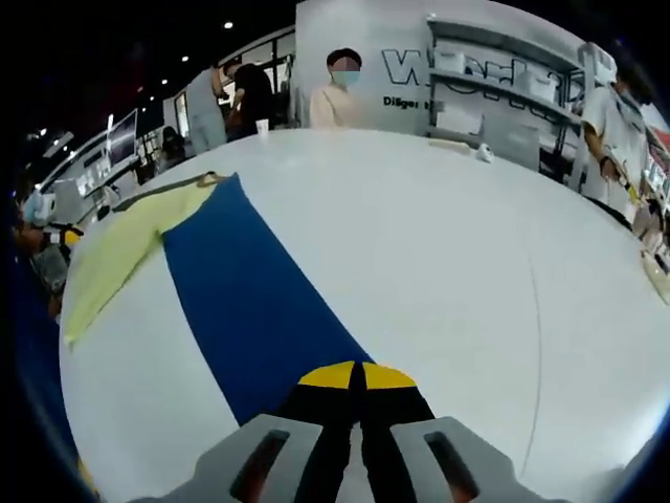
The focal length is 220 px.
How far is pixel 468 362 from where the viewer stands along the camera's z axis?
11.8 centimetres

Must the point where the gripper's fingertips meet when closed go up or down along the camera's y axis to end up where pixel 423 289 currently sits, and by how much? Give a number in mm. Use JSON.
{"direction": "up", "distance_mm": 34}

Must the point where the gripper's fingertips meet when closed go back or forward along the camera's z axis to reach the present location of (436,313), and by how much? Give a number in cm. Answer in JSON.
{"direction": "forward", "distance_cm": 2.2}

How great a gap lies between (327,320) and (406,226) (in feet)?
0.47

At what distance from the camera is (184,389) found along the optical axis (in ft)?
0.33

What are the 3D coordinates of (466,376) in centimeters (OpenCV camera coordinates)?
(7.4, 7.1, 11.1)

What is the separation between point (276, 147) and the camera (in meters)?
0.63

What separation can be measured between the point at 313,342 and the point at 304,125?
288.2 cm

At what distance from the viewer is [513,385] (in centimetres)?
9.9

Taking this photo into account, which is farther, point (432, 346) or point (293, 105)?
point (293, 105)

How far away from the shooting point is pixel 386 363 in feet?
0.41

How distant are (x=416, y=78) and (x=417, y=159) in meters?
2.28

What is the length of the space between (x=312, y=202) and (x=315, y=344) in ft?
0.66

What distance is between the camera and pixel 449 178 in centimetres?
37.2

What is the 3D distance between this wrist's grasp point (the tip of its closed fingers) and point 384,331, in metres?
0.02

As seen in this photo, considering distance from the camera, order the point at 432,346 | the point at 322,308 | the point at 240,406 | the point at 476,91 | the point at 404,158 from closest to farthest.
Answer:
the point at 240,406
the point at 432,346
the point at 322,308
the point at 404,158
the point at 476,91

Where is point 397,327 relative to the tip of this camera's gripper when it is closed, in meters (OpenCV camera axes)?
(0.022, -0.011, 0.015)

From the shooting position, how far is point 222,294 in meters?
0.16

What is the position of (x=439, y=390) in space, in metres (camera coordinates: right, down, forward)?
(0.054, 0.075, 0.107)

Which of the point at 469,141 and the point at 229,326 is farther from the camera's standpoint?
the point at 469,141

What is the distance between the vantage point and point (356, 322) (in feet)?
0.48

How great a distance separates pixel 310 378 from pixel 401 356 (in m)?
0.06

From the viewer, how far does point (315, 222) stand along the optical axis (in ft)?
0.81

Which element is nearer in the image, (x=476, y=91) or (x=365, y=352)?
(x=365, y=352)

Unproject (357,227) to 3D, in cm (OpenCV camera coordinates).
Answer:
(1.1, -3.7, 23.6)

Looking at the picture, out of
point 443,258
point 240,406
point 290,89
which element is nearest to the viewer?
point 240,406

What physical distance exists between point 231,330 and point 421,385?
5.17 inches
